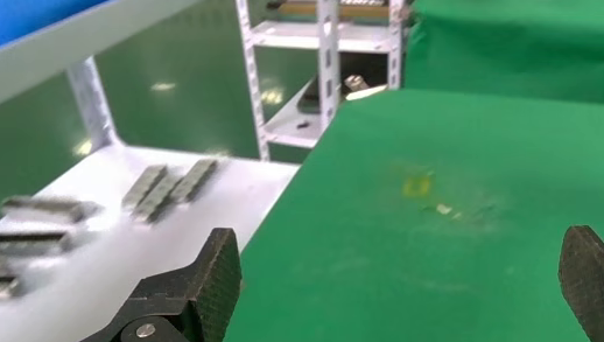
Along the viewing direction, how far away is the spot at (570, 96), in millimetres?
About 1247 millimetres.
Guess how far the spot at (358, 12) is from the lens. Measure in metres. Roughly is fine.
The camera is 1.52 metres from the spot at (358, 12).
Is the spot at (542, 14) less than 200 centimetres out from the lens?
yes
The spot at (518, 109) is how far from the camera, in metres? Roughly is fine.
0.78 metres.
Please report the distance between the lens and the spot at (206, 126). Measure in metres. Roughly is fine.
Around 2.61 metres.
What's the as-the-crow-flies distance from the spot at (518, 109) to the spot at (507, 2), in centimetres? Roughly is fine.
approx 63 centimetres
